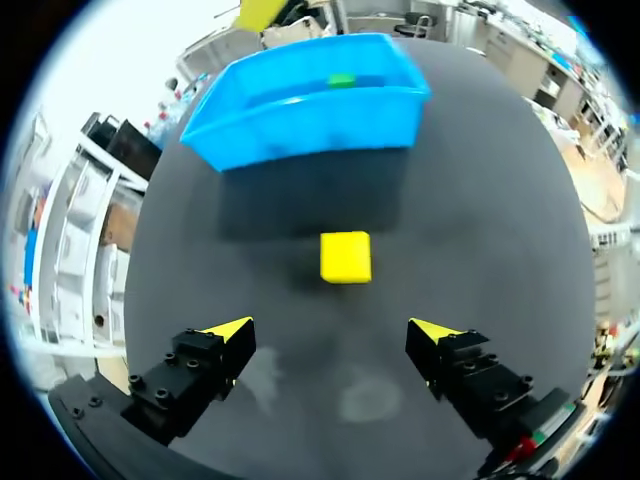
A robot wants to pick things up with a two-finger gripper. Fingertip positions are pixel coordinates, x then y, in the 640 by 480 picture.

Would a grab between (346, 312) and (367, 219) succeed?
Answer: Yes

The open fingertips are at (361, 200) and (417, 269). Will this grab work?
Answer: No

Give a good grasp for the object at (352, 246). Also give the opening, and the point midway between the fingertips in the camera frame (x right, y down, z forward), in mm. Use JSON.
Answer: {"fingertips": [[313, 264], [383, 261]], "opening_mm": 53, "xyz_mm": [14, 14, 157]}

